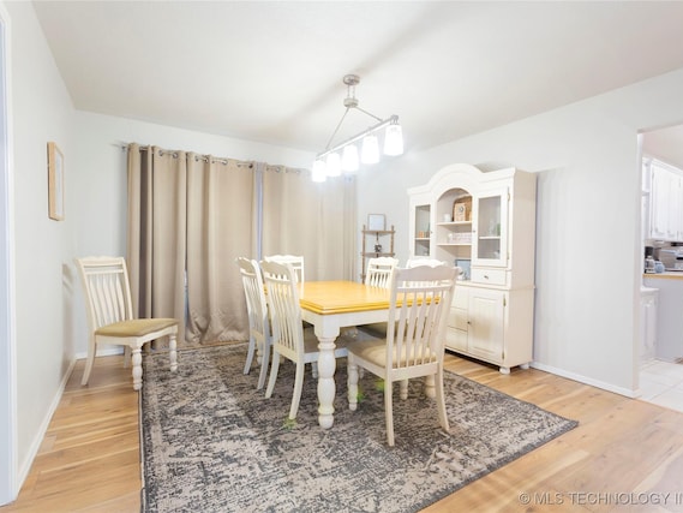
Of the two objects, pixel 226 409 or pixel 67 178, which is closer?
pixel 226 409

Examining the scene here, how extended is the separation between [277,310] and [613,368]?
2.50 metres

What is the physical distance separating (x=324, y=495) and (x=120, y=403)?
1657mm

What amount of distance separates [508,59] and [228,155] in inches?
115

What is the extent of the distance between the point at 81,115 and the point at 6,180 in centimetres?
233

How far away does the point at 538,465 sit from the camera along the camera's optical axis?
1680mm

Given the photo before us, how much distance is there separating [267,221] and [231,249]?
515 mm

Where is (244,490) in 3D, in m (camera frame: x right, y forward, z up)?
(-0.41, 1.51, -0.99)

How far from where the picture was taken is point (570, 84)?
2464mm

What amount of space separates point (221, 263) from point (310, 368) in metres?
1.56

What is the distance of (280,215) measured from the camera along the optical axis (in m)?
4.21

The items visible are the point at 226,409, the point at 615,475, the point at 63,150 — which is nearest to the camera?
the point at 615,475

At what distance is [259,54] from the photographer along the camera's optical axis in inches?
86.9

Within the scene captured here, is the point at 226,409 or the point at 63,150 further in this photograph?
the point at 63,150

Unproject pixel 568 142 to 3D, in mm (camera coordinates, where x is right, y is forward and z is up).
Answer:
(1858, 2820, 933)

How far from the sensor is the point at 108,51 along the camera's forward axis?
2260mm

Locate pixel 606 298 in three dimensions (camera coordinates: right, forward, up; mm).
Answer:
(2018, 2609, -319)

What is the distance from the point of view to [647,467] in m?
1.66

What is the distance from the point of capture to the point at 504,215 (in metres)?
2.92

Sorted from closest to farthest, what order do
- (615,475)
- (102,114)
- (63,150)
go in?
1. (615,475)
2. (63,150)
3. (102,114)

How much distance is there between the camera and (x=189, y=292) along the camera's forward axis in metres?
3.70

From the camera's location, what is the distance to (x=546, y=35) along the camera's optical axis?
190 centimetres

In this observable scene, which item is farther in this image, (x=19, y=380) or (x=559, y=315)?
(x=559, y=315)
